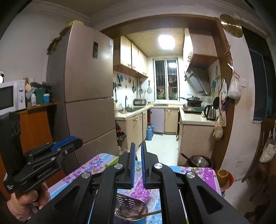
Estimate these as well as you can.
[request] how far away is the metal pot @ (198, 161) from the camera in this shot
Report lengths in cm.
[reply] 117.1cm
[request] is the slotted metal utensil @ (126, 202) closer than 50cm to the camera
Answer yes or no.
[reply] Yes
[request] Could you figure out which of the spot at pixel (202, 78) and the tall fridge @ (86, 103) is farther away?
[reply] The spot at pixel (202, 78)
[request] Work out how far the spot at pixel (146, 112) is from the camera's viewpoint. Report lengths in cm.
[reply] 255.0cm
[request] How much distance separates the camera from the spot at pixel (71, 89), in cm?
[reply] 64.5cm
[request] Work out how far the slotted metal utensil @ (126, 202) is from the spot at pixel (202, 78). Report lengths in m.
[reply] 1.994m
